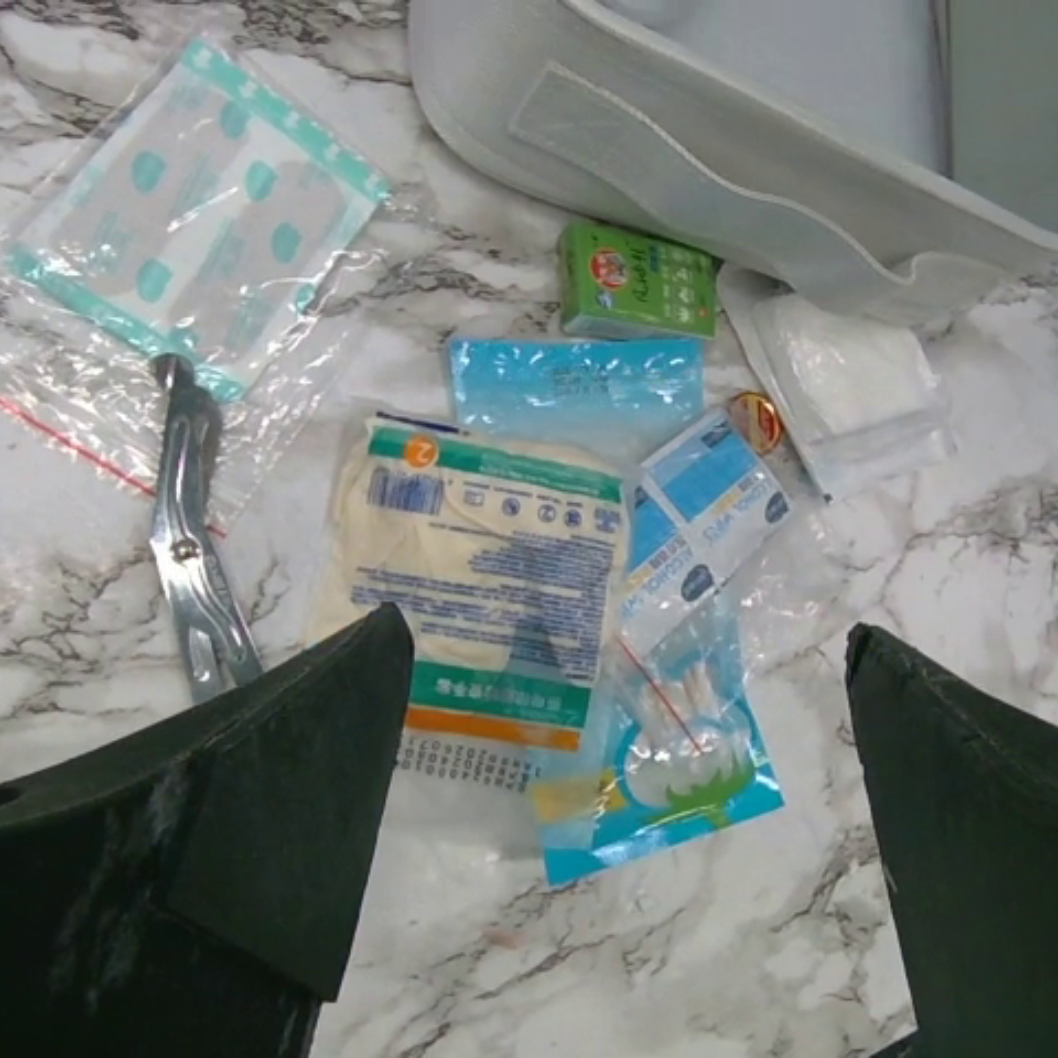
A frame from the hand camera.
Q: How much is the width of the green box seen at column 633, row 285? No need to be exact.
A: About 4 cm
Q: What is the direct line distance between the green box seen at column 633, row 285 and the scissors seen at column 217, row 644? No need to be exact.
A: About 18 cm
Q: depth from camera for the green box seen at column 633, row 285
No need to be exact.
A: About 31 cm
